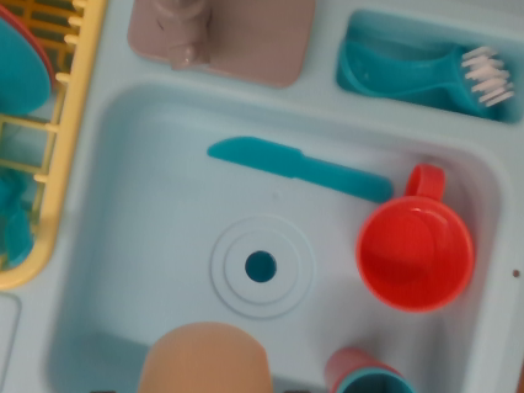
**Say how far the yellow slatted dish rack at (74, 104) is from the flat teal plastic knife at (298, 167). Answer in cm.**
13.8 cm.

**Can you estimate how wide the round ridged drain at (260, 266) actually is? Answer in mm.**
58 mm.

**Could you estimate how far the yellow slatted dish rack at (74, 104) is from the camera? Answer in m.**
0.362 m.

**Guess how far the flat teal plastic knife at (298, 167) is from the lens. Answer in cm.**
42.8 cm.

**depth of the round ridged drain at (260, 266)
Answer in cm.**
43.0 cm.

